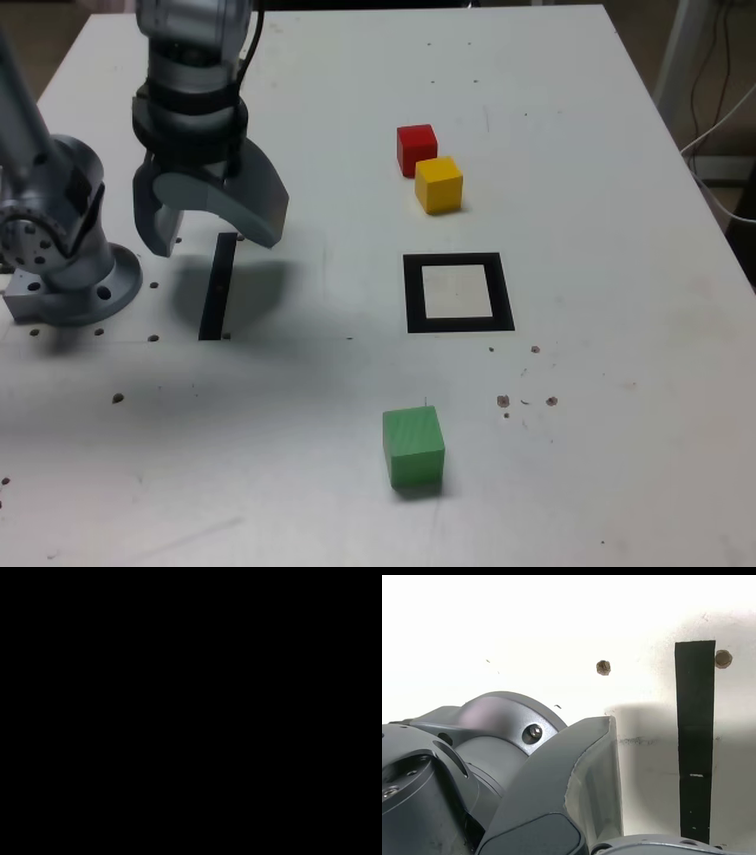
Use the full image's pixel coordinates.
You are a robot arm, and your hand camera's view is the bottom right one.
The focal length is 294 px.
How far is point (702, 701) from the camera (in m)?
0.161
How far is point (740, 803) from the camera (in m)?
0.186
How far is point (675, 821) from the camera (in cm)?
20.8
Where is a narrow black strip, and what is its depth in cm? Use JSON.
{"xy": [695, 739], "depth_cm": 17.3}
